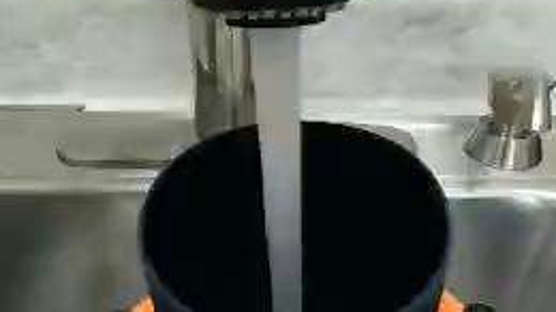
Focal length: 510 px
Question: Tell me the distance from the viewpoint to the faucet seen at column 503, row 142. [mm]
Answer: The camera is 349 mm from the faucet seen at column 503, row 142.

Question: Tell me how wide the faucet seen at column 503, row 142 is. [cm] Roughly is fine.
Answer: That'd be about 4 cm.

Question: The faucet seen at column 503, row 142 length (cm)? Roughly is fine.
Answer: Around 7 cm long.

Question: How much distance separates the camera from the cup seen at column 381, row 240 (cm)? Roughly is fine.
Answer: Estimated at 14 cm.

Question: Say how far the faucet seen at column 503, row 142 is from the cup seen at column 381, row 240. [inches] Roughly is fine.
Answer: They're about 10 in apart.

